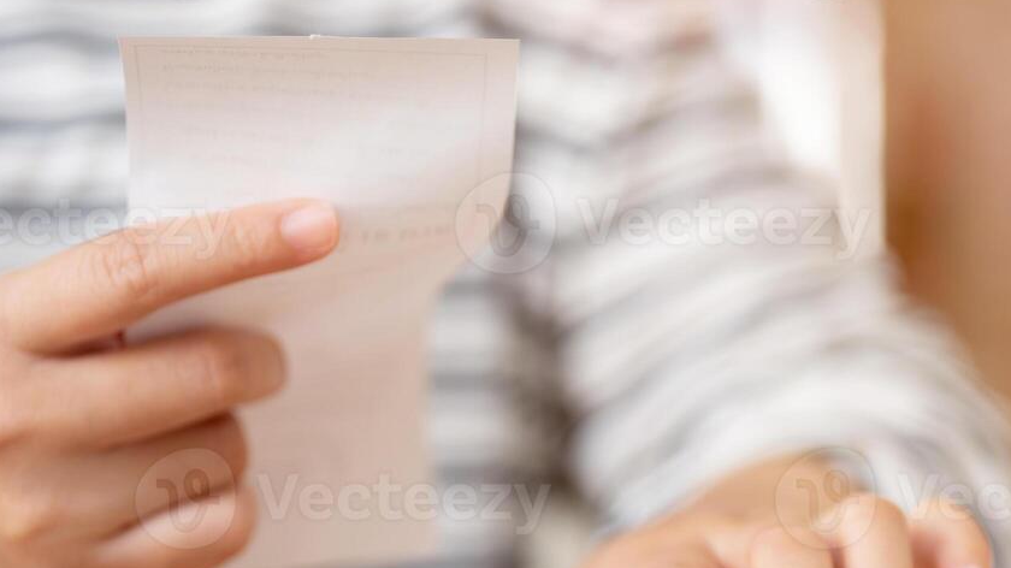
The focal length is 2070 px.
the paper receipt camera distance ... 52 cm.
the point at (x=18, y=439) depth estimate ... 53 cm.
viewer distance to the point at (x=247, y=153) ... 47 cm.
